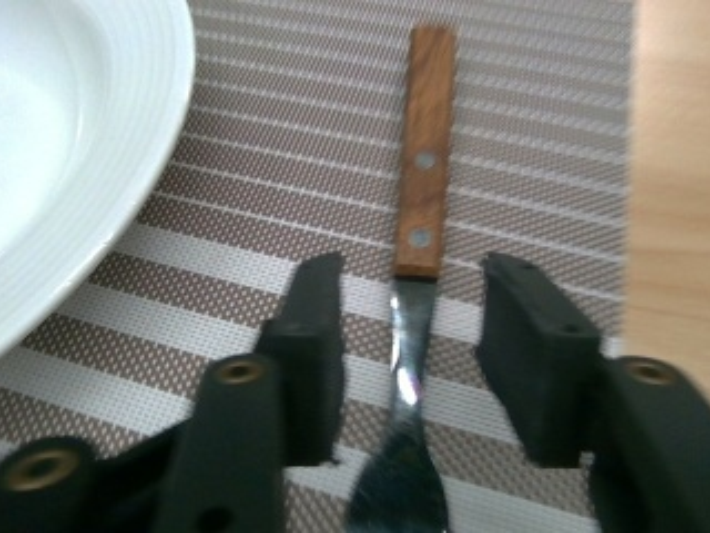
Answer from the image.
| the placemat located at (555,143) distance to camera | 6.0 inches |
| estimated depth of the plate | 6.1 inches |
